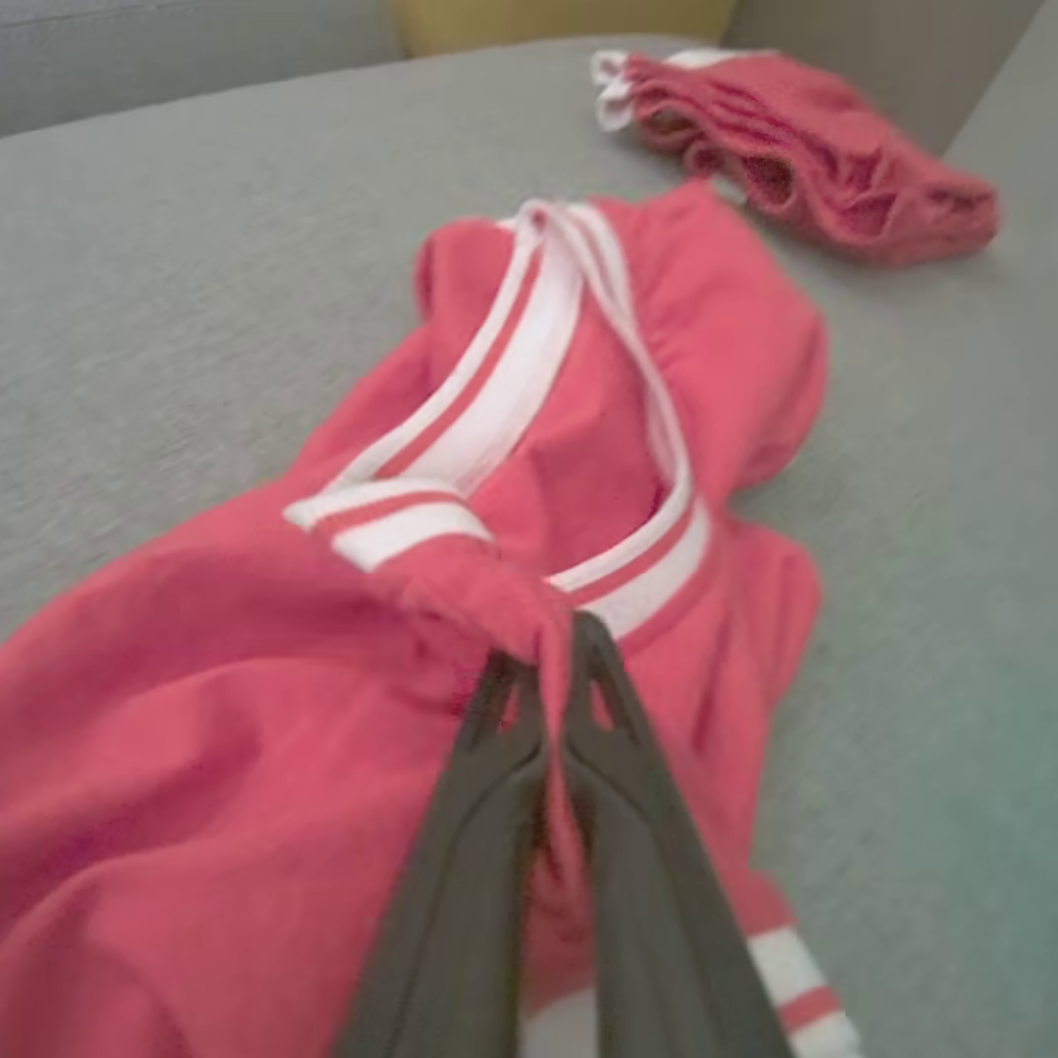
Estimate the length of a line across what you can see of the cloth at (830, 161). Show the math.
Physical size ≈ 19.6 cm
Endpoints: (626, 52), (984, 244)
Size in the image = √((984 - 626)² + (244 - 52)²) = 406 px
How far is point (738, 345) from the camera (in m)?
0.200
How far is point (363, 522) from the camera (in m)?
0.116
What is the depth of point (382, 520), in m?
0.115
